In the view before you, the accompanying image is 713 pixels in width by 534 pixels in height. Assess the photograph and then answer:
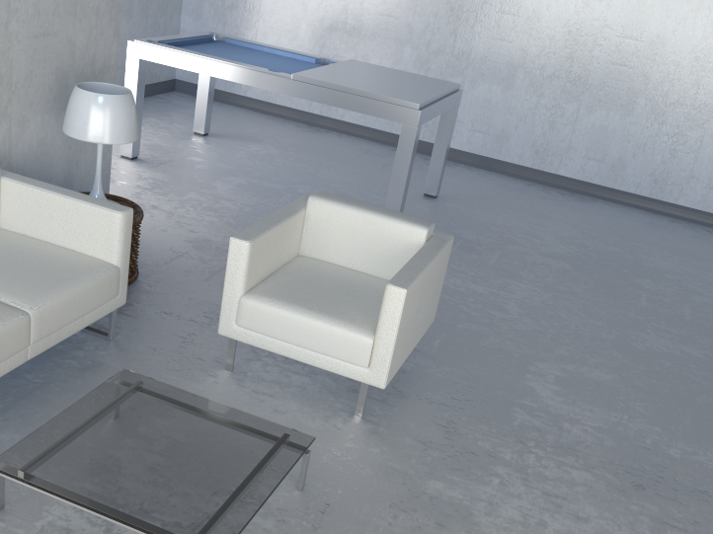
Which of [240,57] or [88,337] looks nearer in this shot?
[88,337]

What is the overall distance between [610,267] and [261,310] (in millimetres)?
3194

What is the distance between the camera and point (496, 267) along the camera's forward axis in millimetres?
5498

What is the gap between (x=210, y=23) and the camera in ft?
27.3

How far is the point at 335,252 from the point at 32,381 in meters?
1.43

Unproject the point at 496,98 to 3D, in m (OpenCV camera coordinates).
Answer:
(1.20, -1.45, 7.65)

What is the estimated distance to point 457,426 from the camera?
360 cm

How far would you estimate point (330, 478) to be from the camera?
10.2 feet

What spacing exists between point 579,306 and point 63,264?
299 centimetres

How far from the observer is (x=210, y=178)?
6173 mm

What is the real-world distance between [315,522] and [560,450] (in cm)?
121

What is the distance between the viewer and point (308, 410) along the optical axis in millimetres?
3506

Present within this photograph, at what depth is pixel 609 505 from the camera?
327 cm

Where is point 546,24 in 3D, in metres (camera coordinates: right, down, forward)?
(1.55, -1.99, 7.35)

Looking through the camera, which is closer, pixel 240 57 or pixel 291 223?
pixel 291 223

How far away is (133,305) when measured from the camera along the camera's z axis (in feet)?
13.4

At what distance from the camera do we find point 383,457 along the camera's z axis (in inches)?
129

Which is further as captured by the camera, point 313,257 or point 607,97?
point 607,97

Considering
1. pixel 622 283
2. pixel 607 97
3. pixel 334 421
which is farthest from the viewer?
pixel 607 97

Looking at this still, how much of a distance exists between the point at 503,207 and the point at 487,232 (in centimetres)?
72

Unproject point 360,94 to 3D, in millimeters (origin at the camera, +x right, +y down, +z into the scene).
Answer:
(25, -1080, 5544)

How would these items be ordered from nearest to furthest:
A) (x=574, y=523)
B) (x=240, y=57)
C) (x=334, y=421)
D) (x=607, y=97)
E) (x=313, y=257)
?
(x=574, y=523) < (x=334, y=421) < (x=313, y=257) < (x=240, y=57) < (x=607, y=97)

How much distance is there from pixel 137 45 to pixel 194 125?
1.30 m
